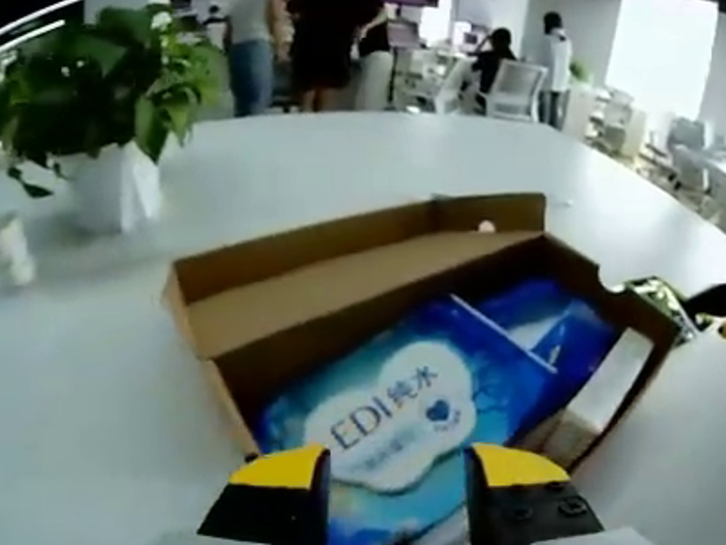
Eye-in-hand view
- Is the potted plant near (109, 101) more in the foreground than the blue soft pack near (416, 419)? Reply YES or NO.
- NO
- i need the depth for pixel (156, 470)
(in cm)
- 20.8 cm
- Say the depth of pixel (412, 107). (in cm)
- 289.0 cm
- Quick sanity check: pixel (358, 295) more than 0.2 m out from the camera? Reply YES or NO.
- YES
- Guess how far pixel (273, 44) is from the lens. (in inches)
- 91.7 in
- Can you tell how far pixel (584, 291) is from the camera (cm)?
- 28.2 cm
